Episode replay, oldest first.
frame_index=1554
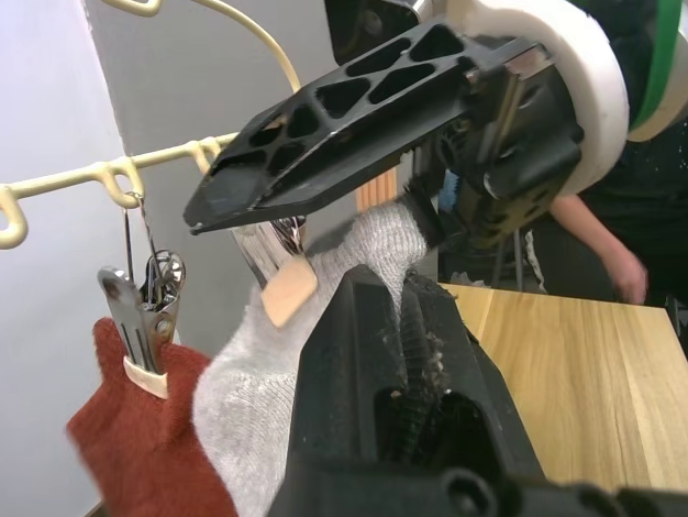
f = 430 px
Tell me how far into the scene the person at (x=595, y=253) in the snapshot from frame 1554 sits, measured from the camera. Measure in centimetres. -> 86.4
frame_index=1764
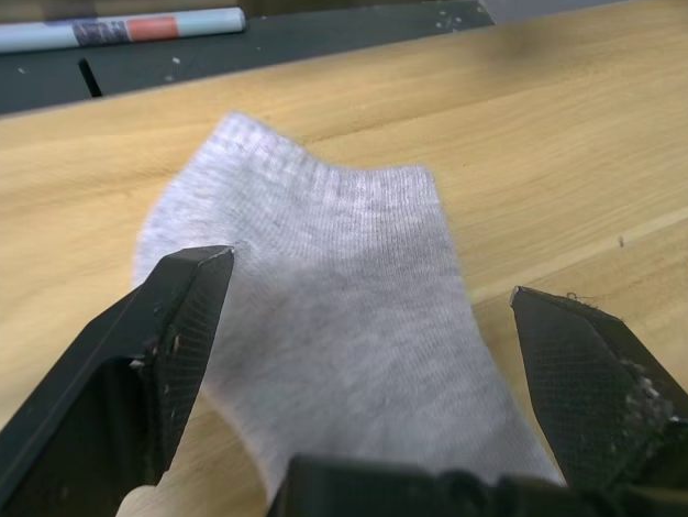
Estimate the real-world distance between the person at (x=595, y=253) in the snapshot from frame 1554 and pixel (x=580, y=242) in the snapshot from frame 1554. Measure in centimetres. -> 3.4
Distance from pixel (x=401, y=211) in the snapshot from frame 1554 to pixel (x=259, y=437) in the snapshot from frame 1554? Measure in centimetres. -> 6.6
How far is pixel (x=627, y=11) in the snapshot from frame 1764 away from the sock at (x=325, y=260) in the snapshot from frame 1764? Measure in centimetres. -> 26.8
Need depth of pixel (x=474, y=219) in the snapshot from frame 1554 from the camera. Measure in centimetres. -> 13.0
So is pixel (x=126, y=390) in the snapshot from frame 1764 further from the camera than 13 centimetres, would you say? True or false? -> False.
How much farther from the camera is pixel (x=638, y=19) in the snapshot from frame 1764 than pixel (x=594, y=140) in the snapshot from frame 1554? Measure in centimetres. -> 14.2
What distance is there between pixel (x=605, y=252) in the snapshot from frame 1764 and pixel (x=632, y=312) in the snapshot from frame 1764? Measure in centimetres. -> 2.7
